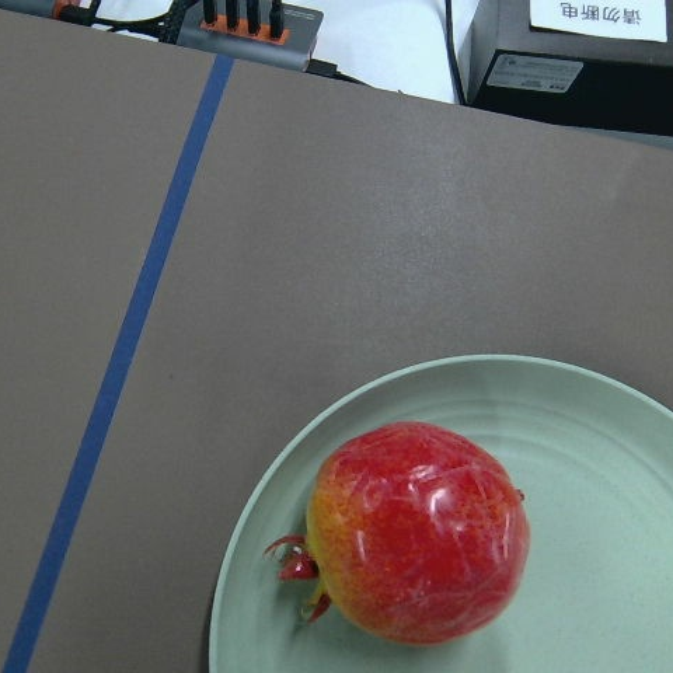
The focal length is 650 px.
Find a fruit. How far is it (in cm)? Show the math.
Location: (414, 546)
Edge pixels: (315, 482), (505, 606)
Apparent span = √((505 - 315)² + (606 - 482)²) = 227 px
Real span ≈ 7.5 cm
Depth = focal length × real span / apparent span = 650 × 7.5 / 227 = 21.5 cm
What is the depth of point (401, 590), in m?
0.21
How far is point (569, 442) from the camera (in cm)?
27.4
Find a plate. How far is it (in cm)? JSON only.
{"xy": [626, 589], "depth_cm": 26.4}
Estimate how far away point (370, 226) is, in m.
0.31
